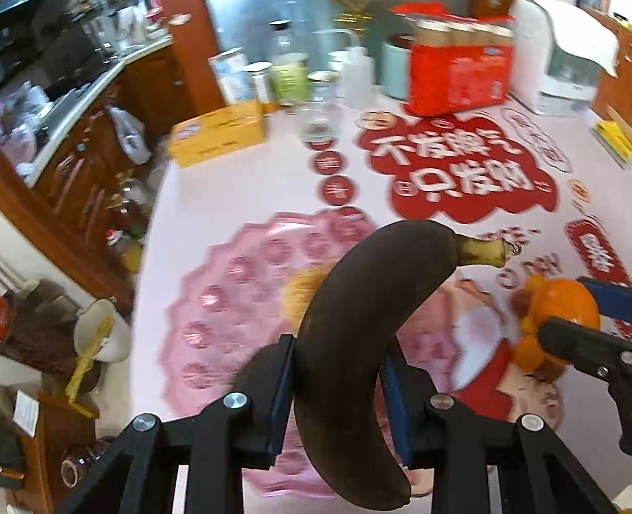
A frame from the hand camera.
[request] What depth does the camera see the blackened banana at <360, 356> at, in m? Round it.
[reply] 0.10 metres
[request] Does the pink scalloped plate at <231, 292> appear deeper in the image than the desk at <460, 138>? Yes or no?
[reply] No
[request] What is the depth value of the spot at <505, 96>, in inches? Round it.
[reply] 21 inches
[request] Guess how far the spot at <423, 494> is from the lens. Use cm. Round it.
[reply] 22 centimetres
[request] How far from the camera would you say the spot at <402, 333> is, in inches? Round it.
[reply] 11 inches
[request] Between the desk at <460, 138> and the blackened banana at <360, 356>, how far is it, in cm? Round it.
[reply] 53 centimetres
